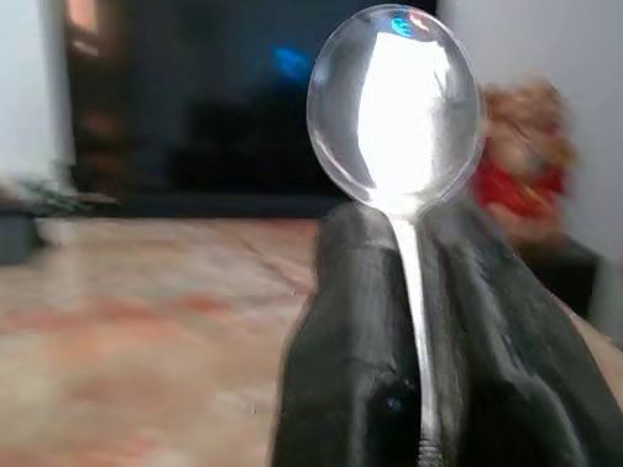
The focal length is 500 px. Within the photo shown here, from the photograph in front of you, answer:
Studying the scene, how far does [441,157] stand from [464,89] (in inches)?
0.65

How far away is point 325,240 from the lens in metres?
0.09

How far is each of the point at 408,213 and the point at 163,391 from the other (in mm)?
355

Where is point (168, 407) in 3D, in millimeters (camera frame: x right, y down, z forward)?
(-109, 133, 388)

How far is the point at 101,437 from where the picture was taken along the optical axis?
352 mm

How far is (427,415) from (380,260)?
23mm

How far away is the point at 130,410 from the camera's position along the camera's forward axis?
1.253 feet

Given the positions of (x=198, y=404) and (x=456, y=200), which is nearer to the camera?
(x=456, y=200)

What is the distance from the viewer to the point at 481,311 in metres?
0.06

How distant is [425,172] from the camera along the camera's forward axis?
110mm

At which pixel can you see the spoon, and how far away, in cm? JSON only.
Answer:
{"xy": [397, 119], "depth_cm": 11.1}

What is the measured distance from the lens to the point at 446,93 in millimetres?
111

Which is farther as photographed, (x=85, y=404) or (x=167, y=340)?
(x=167, y=340)

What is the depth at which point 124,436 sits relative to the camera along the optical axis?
35.4 cm

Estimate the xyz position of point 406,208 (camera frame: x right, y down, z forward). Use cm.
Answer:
(2.1, -0.6, 10.9)

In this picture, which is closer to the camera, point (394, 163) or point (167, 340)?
point (394, 163)

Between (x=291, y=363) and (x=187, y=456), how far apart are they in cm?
31.3

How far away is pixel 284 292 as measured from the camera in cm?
62.6
